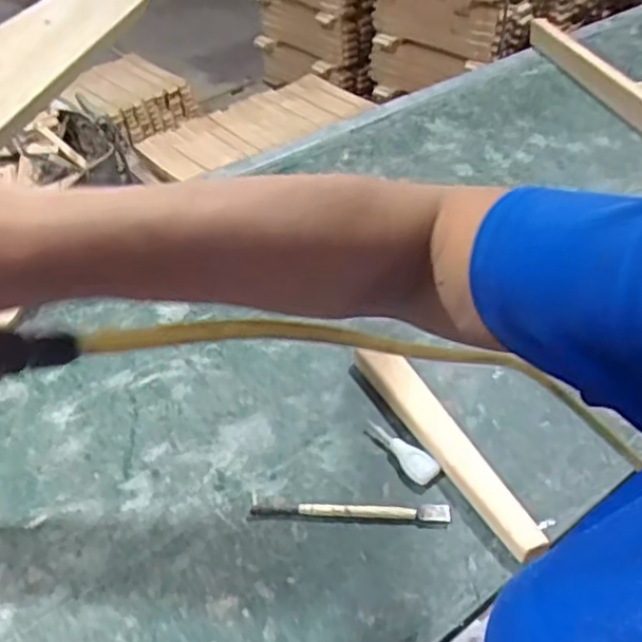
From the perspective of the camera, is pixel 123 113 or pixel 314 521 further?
pixel 123 113

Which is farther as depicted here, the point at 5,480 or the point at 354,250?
the point at 5,480

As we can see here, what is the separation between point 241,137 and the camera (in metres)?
2.01

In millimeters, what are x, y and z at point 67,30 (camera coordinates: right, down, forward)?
(-203, -233, 547)

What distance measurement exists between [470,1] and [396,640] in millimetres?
2080

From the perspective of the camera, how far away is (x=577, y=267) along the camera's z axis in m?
0.28

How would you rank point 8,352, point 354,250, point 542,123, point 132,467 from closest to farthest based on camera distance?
point 8,352, point 354,250, point 132,467, point 542,123

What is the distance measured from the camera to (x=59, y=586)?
0.67 meters

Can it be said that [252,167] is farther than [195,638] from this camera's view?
Yes

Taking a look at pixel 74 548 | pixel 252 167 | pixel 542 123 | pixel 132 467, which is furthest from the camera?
pixel 542 123

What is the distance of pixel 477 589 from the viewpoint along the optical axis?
2.173 feet

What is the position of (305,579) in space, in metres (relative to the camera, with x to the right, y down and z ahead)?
(-0.015, 0.253, 0.670)

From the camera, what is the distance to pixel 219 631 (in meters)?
0.63

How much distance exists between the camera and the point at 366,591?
0.66 m

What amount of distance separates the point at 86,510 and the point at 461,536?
397 millimetres

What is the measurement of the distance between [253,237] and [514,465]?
595 millimetres

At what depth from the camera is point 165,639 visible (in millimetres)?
630

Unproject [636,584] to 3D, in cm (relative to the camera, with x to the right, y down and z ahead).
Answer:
(11.2, 9.4, 24.4)

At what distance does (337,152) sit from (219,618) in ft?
2.89

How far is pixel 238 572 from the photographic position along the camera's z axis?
0.67 metres

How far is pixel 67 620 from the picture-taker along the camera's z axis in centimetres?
64.2

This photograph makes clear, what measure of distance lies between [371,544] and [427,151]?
0.84 metres

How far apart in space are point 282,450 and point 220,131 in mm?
1450
